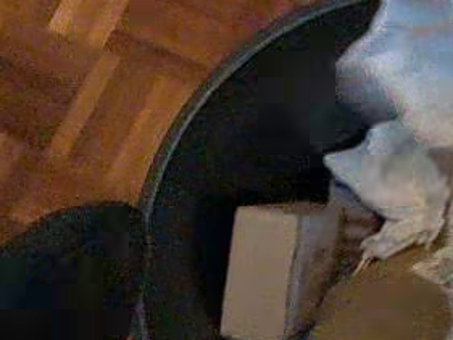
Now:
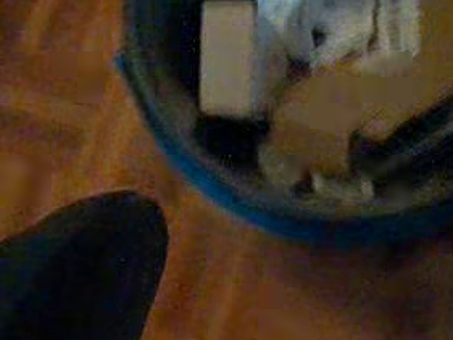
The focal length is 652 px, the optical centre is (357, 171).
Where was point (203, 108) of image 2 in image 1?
[224, 333]
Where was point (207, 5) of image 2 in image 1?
[244, 213]
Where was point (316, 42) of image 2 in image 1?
[373, 230]
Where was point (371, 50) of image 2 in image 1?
[437, 252]
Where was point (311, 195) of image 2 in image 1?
out of view
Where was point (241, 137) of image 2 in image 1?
out of view
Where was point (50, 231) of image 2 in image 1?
on the gripper
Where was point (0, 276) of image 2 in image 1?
on the gripper
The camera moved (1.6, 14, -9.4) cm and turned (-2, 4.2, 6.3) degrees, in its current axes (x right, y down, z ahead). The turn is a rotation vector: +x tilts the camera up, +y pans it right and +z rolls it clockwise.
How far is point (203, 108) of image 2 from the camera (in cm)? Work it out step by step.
Match in image 1: (224, 333)
Lens distortion: small
Corrected for the turn = (224, 333) rotated by (2, -4.2, -6.3) degrees = (192, 328)
Parallax in y = 328 - 108 = 220 px
Pixels from centre = 328 - 171 = 157 px
Depth = (focal length × move down - pixels from centre × move ahead) / parallax = (652 × 14 - 157 × (-9.4)) / 220 = (9128 - (-1475.8)) / 220 = 10603.8 / 220 = 48.2 cm
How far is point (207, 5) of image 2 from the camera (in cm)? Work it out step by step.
Match in image 1: (244, 213)
Lens distortion: small
Corrected for the turn = (244, 213) rotated by (2, -4.2, -6.3) degrees = (199, 206)
Parallax in y = 206 - 5 = 201 px
Pixels from centre = 206 - 171 = 35 px
Depth = (focal length × move down - pixels from centre × move ahead) / parallax = (652 × 14 - 35 × (-9.4)) / 201 = (9128 - (-329)) / 201 = 9457 / 201 = 47.0 cm
